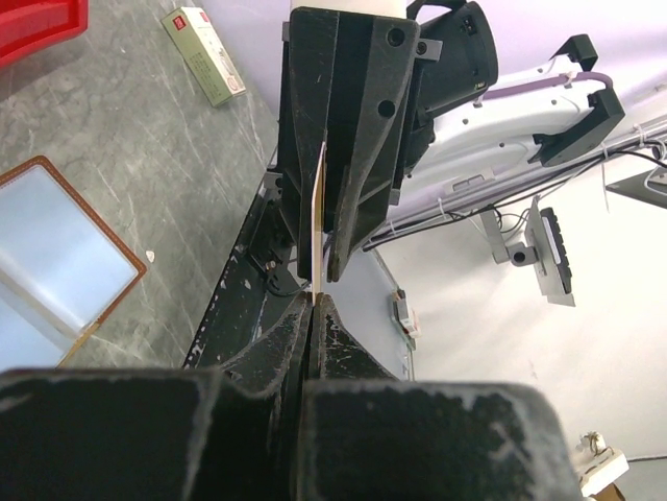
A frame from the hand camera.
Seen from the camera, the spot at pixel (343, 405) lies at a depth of 0.032 m.
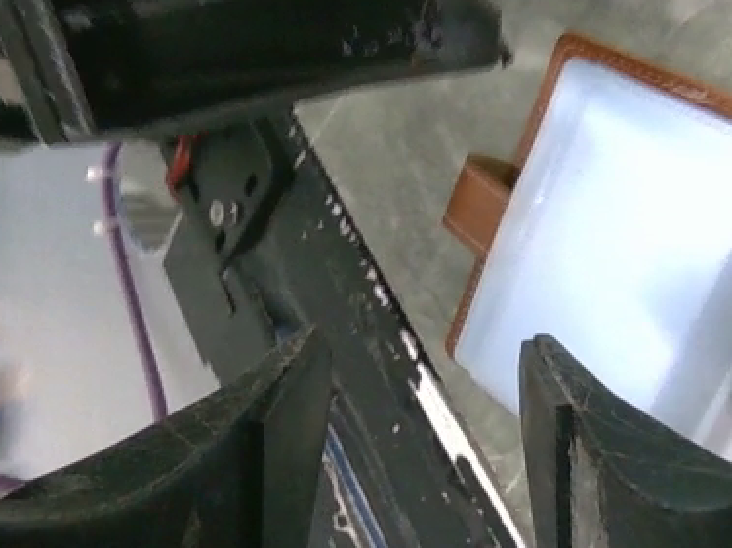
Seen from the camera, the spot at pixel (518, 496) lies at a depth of 0.231 m.
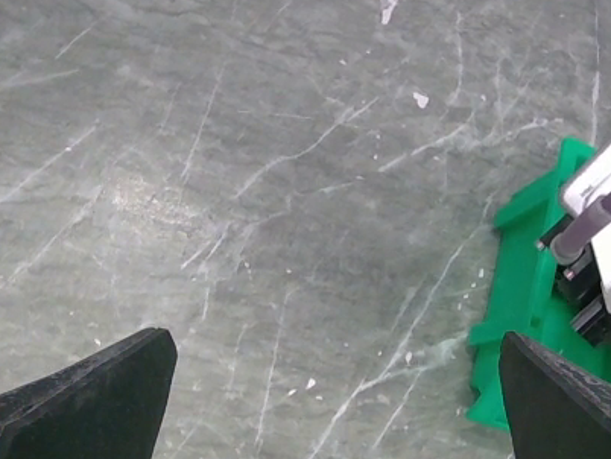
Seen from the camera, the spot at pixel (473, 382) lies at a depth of 0.380 m.
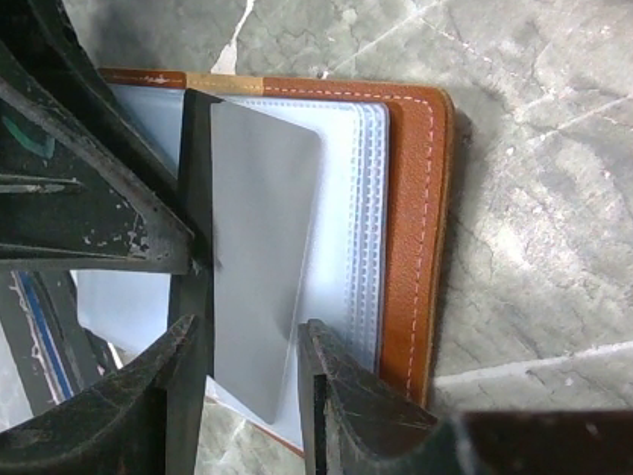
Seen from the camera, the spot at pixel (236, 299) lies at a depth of 0.168 m.
